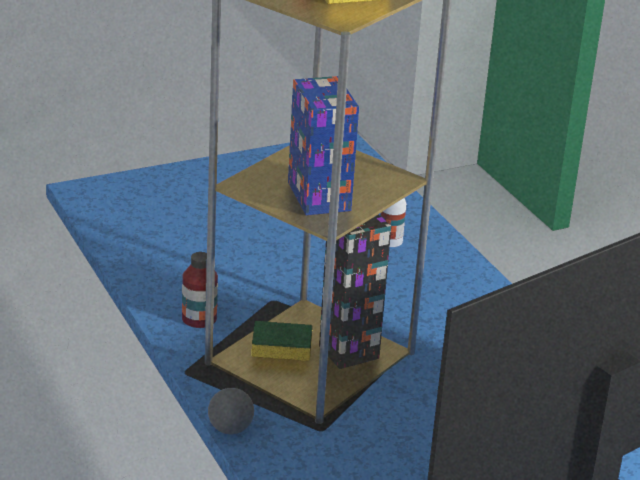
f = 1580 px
Depth of the box seen at (358, 293) from the viewer? Use meters. Roughly is fine.
It's 2.4 m away.
How distant is the ball seen at (231, 411) from the spot at pixel (1, 436)? Use meters. Roughly is fine.
1.5 m
I'd like the distance from the camera to the ball seen at (231, 411). Use meters. Roughly is fine.
That's 2.2 m.
